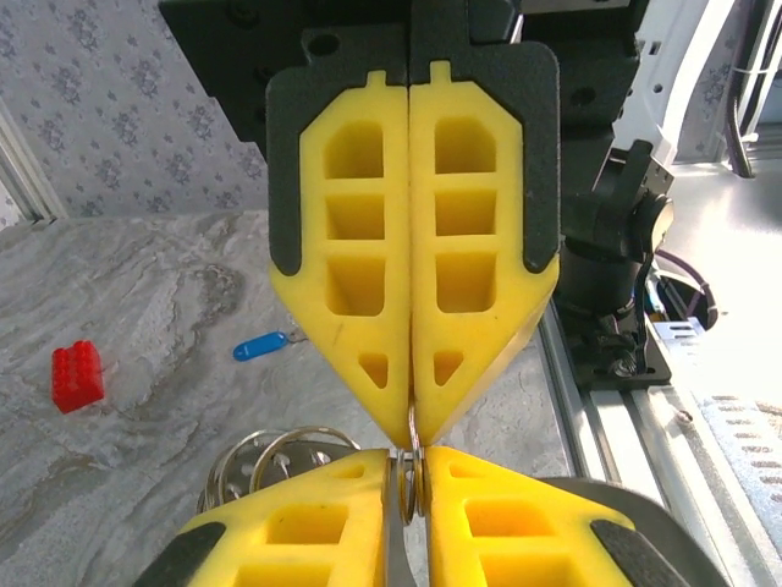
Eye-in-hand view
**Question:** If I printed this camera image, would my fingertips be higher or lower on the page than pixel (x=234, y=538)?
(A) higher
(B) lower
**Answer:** (A) higher

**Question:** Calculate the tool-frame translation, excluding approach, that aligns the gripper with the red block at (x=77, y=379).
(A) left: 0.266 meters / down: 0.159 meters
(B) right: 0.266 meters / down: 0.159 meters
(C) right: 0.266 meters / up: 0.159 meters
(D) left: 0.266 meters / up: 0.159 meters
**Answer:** (A) left: 0.266 meters / down: 0.159 meters

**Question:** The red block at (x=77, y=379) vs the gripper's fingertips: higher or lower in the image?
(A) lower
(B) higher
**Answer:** (B) higher

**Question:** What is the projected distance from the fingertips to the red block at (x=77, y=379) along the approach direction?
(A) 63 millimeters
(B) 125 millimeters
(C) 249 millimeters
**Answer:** (C) 249 millimeters

